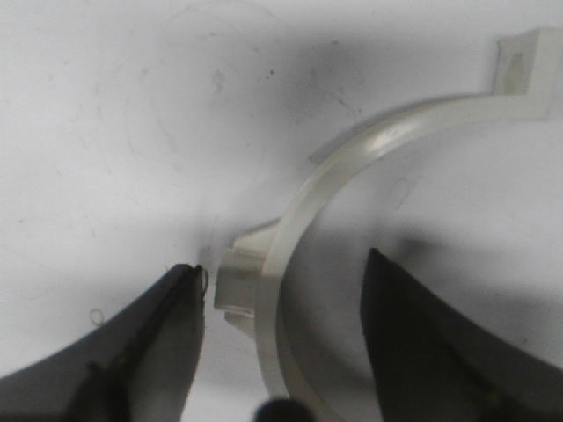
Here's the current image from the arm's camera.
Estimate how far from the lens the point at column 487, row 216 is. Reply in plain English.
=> I'd estimate 124 millimetres.
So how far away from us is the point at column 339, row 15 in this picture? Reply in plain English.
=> Somewhere near 117 millimetres.
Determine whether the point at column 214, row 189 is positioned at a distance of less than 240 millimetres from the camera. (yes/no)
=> yes
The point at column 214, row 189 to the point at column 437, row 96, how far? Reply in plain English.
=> Around 68 millimetres.
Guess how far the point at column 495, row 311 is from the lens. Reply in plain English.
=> Roughly 129 millimetres from the viewpoint.
